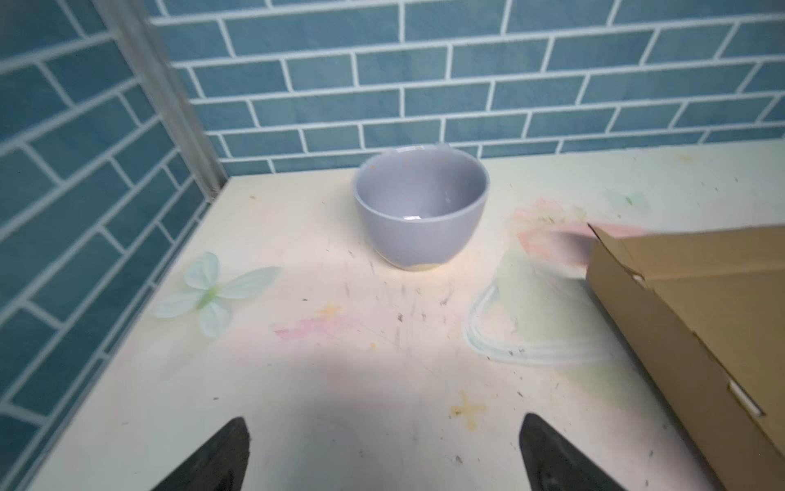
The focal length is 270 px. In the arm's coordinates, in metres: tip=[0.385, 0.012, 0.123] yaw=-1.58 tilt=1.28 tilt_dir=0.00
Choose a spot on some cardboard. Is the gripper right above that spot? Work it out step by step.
Cardboard: pixel (691, 292)
Spot straight below the gripper: (388, 484)
Gap right in the image ≈ 0.262 m
Gap up in the image ≈ 0.120 m
Image right, in the arm's axes = (cos(yaw), sin(yaw)) = (cos(-1.58), sin(-1.58)) = (-0.009, -1.000)
Image up, in the arm's axes = (-sin(yaw), cos(yaw)) = (1.000, -0.009)
Move = gap right × image right + gap up × image up = 0.262 × (-0.009, -1.000) + 0.120 × (1.000, -0.009) = (0.118, -0.263) m
New position = tip + move = (0.385, 0.012) + (0.118, -0.263) = (0.503, -0.251) m
Length of the move = √(0.118² + (-0.263)²) = 0.288 m
Lined up (within 0.02 m)? 0.288 ≥ 0.02, so no
